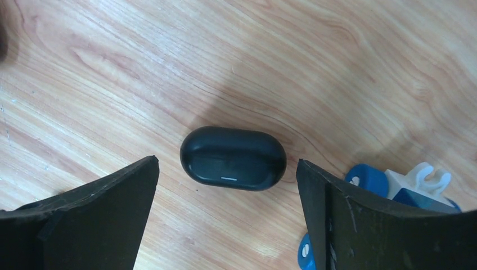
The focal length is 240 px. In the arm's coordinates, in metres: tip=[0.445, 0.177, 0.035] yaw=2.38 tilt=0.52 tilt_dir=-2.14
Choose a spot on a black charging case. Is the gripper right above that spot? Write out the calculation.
Black charging case: at (233, 159)
Where the gripper would land: (226, 162)
Offset right in the image ≈ 0.004 m
Offset up in the image ≈ 0.003 m
Image right, in the arm's axes = (cos(yaw), sin(yaw)) = (cos(2.38), sin(2.38)) = (-0.724, 0.690)
Image up, in the arm's axes = (-sin(yaw), cos(yaw)) = (-0.690, -0.724)
Move = offset right × image right + offset up × image up = 0.004 × (-0.724, 0.690) + 0.003 × (-0.690, -0.724) = (-0.005, 0.001) m
Target = tip + move = (0.445, 0.177) + (-0.005, 0.001) = (0.440, 0.178) m
Length of the move = √((-0.005)² + 0.001²) = 0.005 m
Lined up (within 0.02 m)? 0.005 < 0.02, so yes
